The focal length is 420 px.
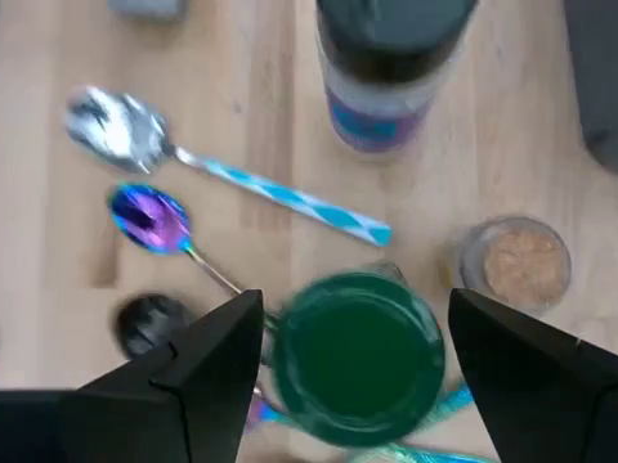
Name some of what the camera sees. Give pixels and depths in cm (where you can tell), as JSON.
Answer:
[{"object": "silver spoon", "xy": [115, 116], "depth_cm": 20.8}, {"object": "spice jar", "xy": [361, 358]}, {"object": "purple-bowled spoon", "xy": [149, 215], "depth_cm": 20.5}]

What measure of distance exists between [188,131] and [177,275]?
0.076m

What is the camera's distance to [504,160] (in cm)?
20.1

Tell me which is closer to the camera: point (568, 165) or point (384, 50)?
point (384, 50)

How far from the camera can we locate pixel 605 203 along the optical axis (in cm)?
19.3

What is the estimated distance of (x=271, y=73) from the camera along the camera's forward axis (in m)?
0.220

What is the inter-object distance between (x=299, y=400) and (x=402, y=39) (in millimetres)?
93

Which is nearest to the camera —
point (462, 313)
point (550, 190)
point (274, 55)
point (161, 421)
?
point (161, 421)

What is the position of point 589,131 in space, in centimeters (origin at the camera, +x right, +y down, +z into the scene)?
(13.3, -4.7, 19.4)

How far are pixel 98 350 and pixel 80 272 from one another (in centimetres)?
4.3

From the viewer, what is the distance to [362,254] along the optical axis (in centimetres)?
20.4

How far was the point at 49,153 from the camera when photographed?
0.759ft

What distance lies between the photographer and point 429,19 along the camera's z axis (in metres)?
0.101

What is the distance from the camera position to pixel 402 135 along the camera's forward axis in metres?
0.171

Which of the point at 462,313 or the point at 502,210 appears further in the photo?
the point at 502,210

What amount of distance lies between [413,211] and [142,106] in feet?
0.488

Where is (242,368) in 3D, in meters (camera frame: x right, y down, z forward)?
(-0.014, 0.028, 0.086)

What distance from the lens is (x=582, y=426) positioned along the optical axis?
5.9 cm
